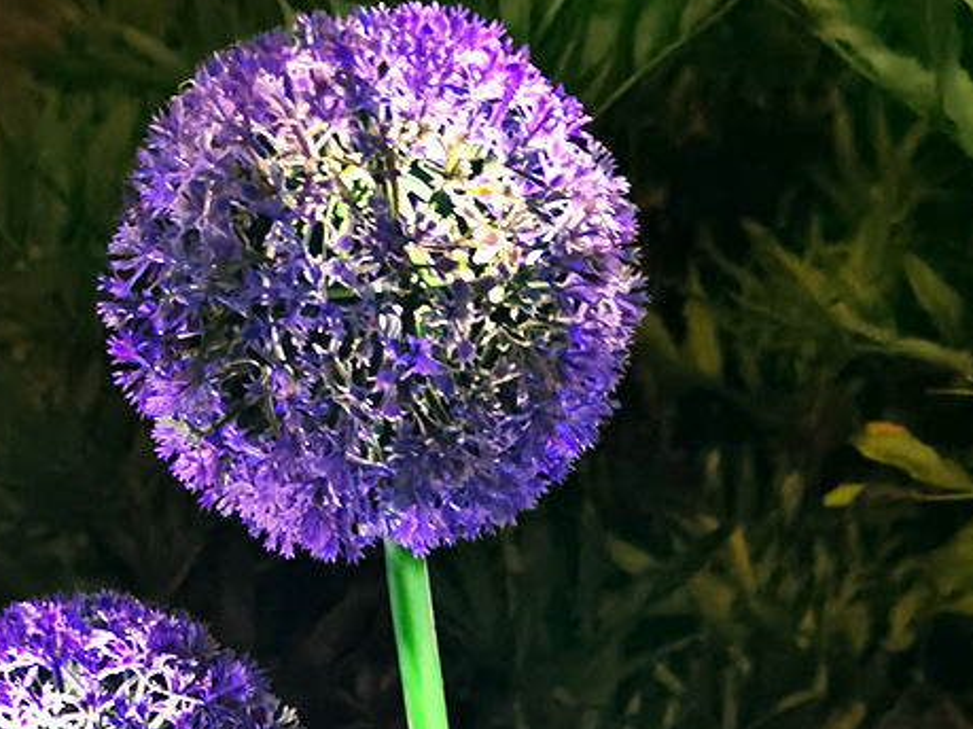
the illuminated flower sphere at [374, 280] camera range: 769 millimeters
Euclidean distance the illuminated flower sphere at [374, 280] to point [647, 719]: 278 millimeters
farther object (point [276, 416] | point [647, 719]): point [647, 719]
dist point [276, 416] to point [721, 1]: 303 millimeters
